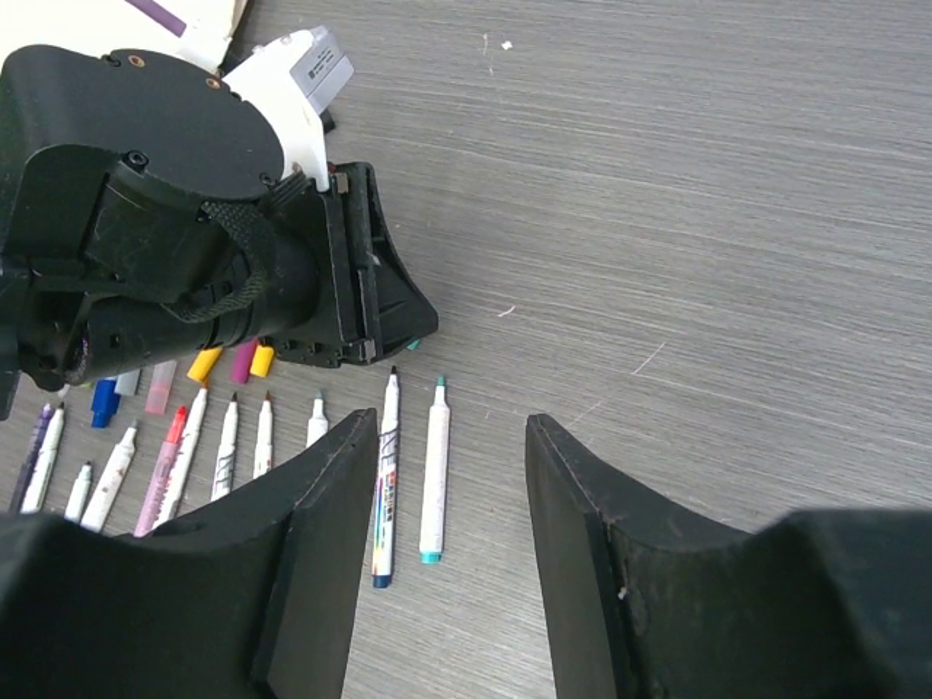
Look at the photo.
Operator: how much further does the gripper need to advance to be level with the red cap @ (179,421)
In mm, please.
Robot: 133 mm
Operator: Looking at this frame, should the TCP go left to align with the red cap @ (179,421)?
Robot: yes
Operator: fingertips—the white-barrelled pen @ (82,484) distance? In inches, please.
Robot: 14.2 in
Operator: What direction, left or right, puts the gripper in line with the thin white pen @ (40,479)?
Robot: left
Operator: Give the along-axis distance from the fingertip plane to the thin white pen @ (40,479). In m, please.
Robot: 0.105 m
